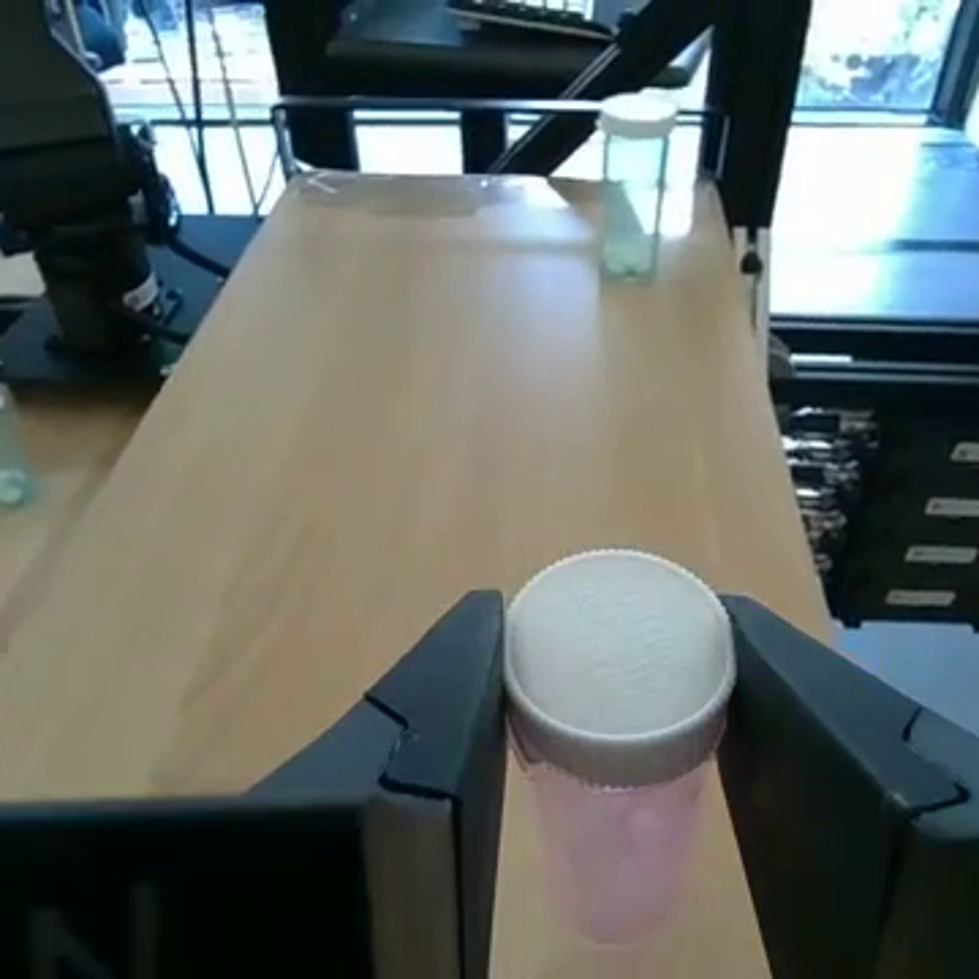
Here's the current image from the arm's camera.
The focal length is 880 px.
What's the left-right separation from the fingertips to the pink bottle @ (615, 735)?
Answer: 0.2 cm left
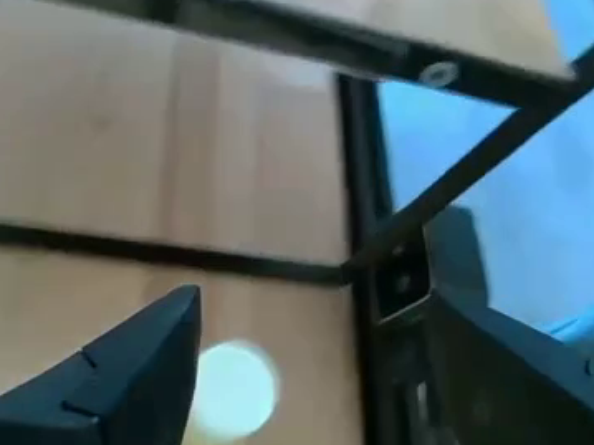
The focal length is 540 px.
What's the left-right separation from the fingertips to the whitish bottle @ (225, 384)?
[A] 2.1 cm left
[B] 2.1 cm right
Answer: [A] 2.1 cm left
